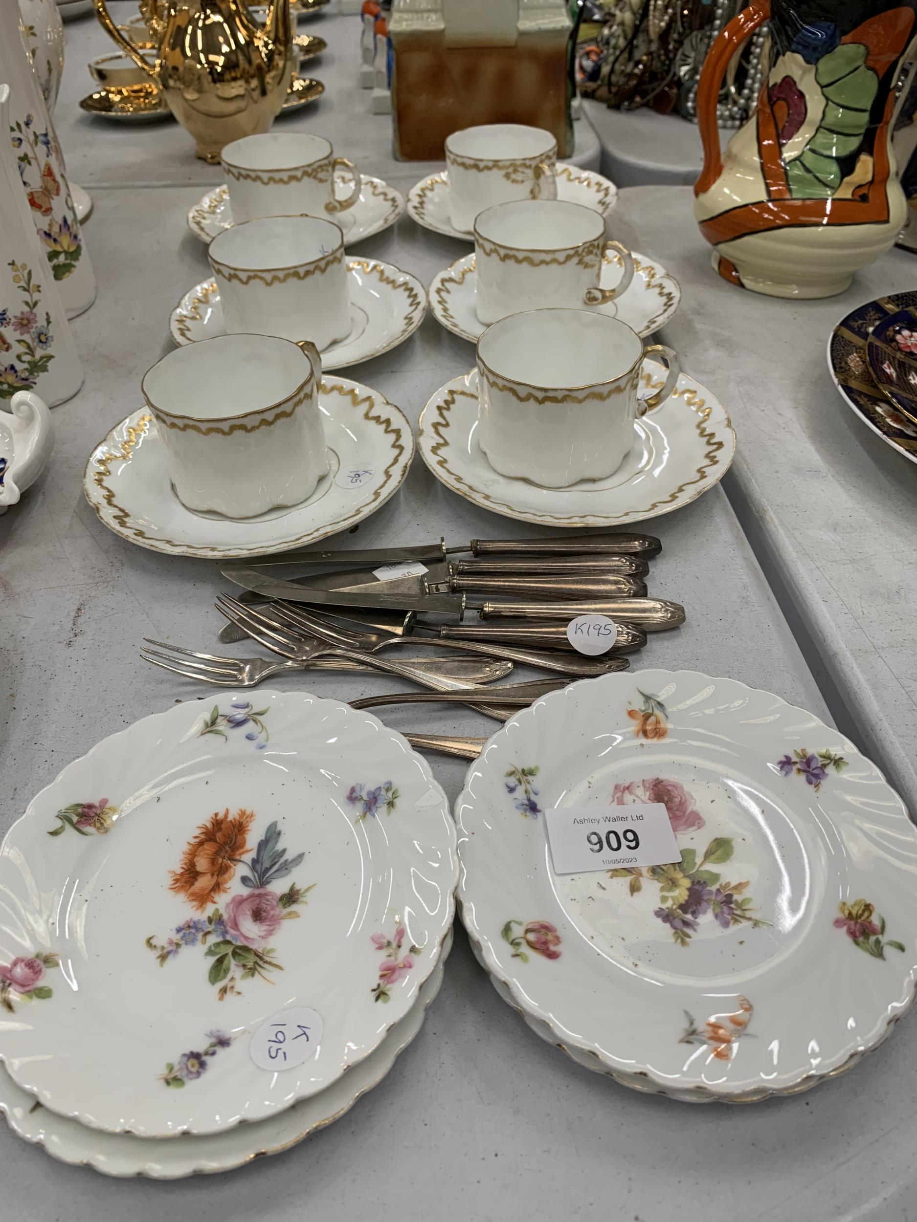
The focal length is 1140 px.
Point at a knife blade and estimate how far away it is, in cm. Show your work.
Pixel: (340, 595)
Edges: (223, 573), (462, 610)
Apparent size = √((462 − 223)² + (610 − 573)²) = 242 px
Actual size ≈ 9.0 cm
Depth = focal length × actual size ÷ apparent size = 1140 × 9.0 ÷ 242 = 42.4 cm
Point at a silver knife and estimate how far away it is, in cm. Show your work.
Pixel: (473, 545)
Edges: (220, 571), (657, 541)
Apparent size = √((657 − 220)² + (571 − 541)²) = 438 px
Actual size ≈ 16.9 cm
Depth = focal length × actual size ÷ apparent size = 1140 × 16.9 ÷ 438 = 44.0 cm
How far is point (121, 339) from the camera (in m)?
0.593
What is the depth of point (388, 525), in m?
0.469
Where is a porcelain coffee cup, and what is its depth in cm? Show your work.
Pixel: (563, 395)
Edges: (480, 444), (660, 343)
Apparent size = √((660 − 480)² + (444 − 343)²) = 206 px
Actual size ≈ 8.1 cm
Depth = focal length × actual size ÷ apparent size = 1140 × 8.1 ÷ 206 = 44.8 cm
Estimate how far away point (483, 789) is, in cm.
35.1
